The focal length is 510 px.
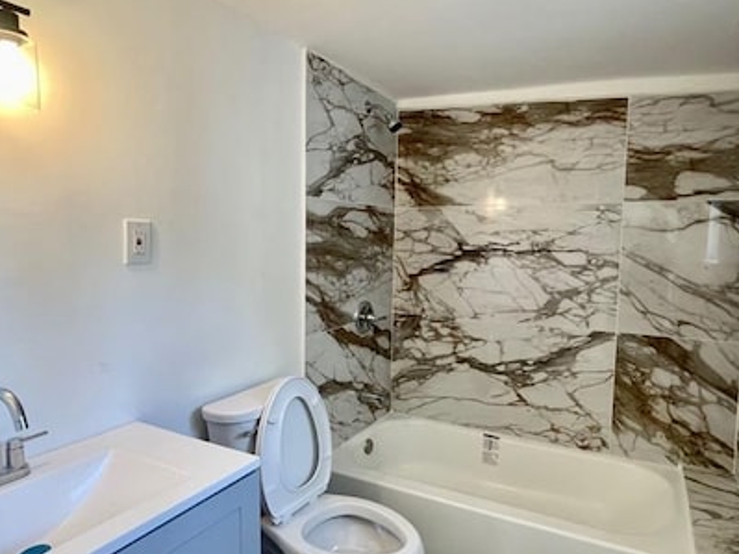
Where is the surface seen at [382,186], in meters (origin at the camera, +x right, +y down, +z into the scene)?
(0.08, -0.50, 2.82)

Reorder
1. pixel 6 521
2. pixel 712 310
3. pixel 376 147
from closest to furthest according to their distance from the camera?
pixel 6 521 → pixel 712 310 → pixel 376 147

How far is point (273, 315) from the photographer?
6.82ft

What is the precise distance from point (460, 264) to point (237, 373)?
1.41m

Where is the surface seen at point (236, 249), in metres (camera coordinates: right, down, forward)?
(-0.48, -0.10, 1.89)

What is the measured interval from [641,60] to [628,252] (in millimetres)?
863

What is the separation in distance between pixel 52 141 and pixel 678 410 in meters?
2.67

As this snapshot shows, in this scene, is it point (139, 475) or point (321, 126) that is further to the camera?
point (321, 126)

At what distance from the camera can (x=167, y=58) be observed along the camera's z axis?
1609 millimetres

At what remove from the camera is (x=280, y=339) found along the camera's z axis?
2.12 m

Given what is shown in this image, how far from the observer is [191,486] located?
3.85 ft

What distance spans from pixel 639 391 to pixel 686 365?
0.24 metres

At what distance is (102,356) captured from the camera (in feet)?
4.77

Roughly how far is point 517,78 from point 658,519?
2.11 meters

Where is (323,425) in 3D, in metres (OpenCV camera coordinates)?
(-0.17, 0.56, 1.94)

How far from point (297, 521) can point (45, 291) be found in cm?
107

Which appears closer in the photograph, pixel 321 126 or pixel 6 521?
pixel 6 521

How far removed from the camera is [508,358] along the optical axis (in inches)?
107

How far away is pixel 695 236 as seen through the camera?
7.50 feet

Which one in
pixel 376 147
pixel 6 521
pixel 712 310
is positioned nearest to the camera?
pixel 6 521

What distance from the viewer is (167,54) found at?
1607 millimetres

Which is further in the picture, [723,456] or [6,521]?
[723,456]

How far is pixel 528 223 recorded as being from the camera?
2638 mm
